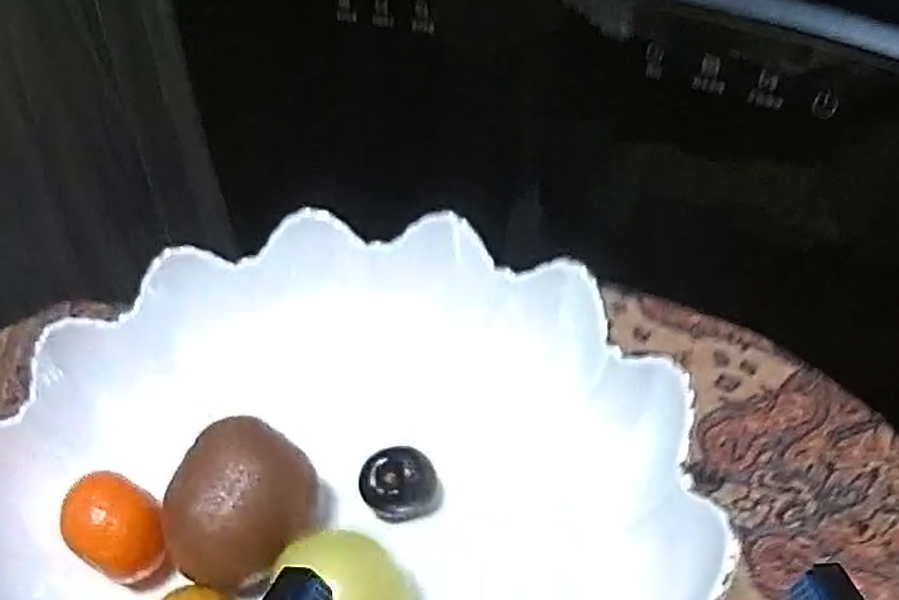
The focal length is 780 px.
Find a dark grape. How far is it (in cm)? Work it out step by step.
Location: (398, 481)
Opposite edges: (362, 496), (436, 471)
Apparent size = √((436 − 362)² + (496 − 471)²) = 78 px
Real size ≈ 3.0 cm
Distance = focal length × real size / apparent size = 780 × 3.0 / 78 = 30.0 cm
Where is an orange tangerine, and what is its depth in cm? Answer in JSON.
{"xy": [114, 526], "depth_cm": 24.7}
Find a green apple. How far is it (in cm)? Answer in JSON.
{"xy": [360, 593], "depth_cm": 23.8}
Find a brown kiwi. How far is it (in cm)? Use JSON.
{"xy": [240, 500], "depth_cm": 24.8}
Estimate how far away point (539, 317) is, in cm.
30.4
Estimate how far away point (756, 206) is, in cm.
38.1
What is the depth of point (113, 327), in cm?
29.5
